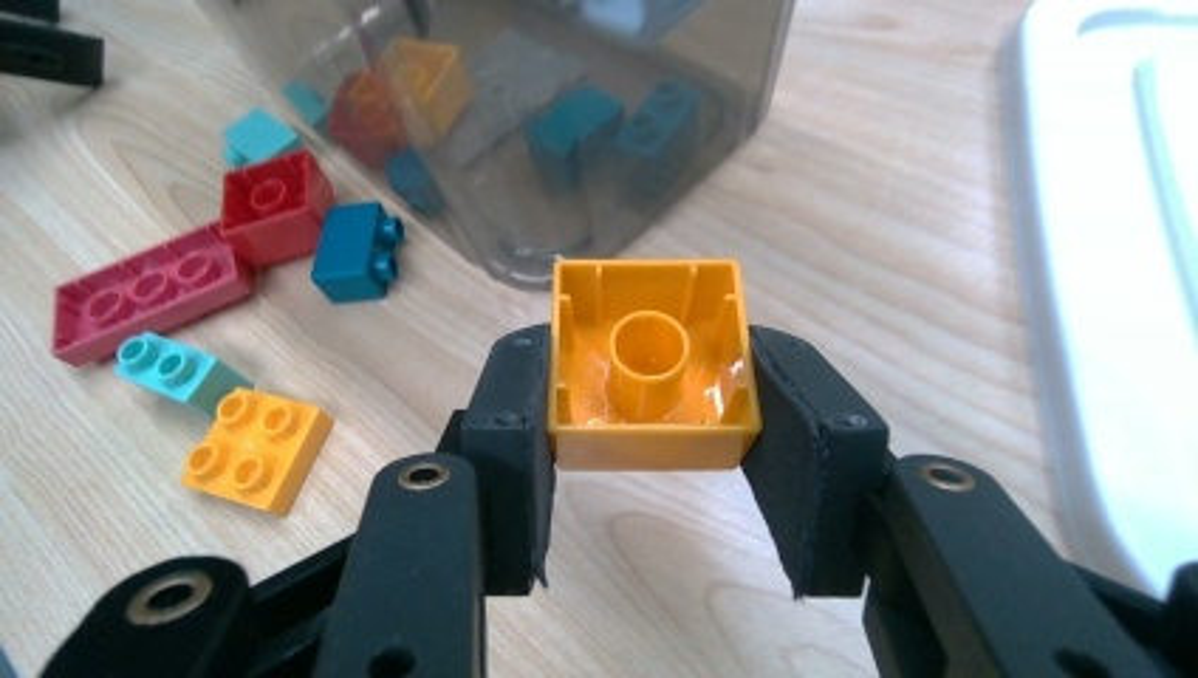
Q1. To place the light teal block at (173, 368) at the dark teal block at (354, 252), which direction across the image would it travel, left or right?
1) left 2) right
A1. 2

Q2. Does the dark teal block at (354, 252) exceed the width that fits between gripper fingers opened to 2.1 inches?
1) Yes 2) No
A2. 2

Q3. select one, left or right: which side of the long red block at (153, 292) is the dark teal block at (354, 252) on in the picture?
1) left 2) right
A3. 2

